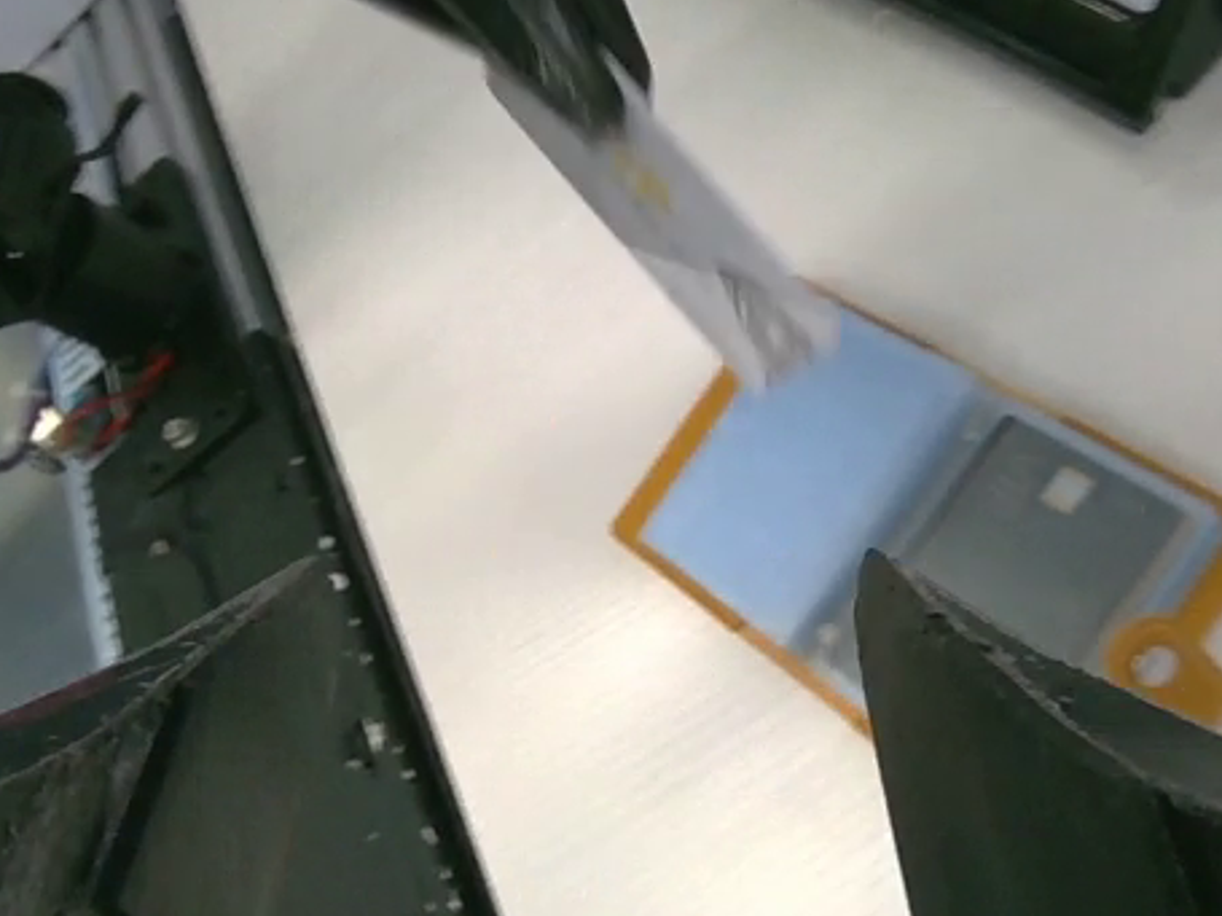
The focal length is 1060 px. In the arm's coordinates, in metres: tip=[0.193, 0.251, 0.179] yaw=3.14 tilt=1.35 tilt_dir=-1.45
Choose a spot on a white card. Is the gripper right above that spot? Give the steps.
White card: at (688, 235)
Spot straight below the gripper: (897, 750)
Offset right in the image ≈ 0.011 m (as if seen from straight overhead; perspective puts the point's pixel left of the landing spot)
Offset up in the image ≈ 0.064 m
Image right, in the arm's axes = (cos(yaw), sin(yaw)) = (cos(3.14), sin(3.14)) = (-1.000, 0.002)
Image up, in the arm's axes = (-sin(yaw), cos(yaw)) = (-0.002, -1.000)
Move = offset right × image right + offset up × image up = 0.011 × (-1.000, 0.002) + 0.064 × (-0.002, -1.000) = (-0.011, -0.064) m
Target = tip + move = (0.193, 0.251) + (-0.011, -0.064) = (0.182, 0.187) m
Distance to move = √((-0.011)² + (-0.064)²) = 0.065 m
Lined up (within 0.02 m)? 0.065 ≥ 0.02, so no
